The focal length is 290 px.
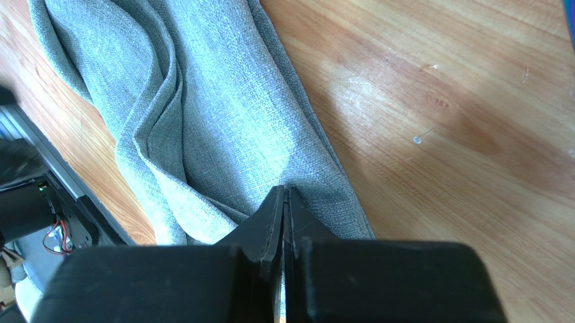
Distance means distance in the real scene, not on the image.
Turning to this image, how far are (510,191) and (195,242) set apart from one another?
16.8 centimetres

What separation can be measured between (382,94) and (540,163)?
55mm

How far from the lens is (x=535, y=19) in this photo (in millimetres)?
83

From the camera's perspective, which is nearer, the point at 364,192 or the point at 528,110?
the point at 528,110

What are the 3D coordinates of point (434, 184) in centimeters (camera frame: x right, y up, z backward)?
(5.9, -0.9, -11.3)

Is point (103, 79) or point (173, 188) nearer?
point (173, 188)

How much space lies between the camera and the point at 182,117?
0.17m

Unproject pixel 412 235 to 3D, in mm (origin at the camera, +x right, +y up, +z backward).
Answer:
(55, -32, -124)

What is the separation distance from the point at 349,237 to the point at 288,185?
37 millimetres

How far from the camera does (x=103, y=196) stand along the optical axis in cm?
30.5

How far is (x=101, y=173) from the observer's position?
292mm

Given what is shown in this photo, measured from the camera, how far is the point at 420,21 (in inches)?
3.89

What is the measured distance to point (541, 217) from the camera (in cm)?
9.6

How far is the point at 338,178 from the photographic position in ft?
0.42

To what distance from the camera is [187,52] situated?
156 millimetres

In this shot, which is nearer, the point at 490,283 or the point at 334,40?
the point at 490,283

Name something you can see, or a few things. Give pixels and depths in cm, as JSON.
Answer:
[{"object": "napkin", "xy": [216, 108], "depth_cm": 15.6}]

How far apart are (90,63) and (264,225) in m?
0.17
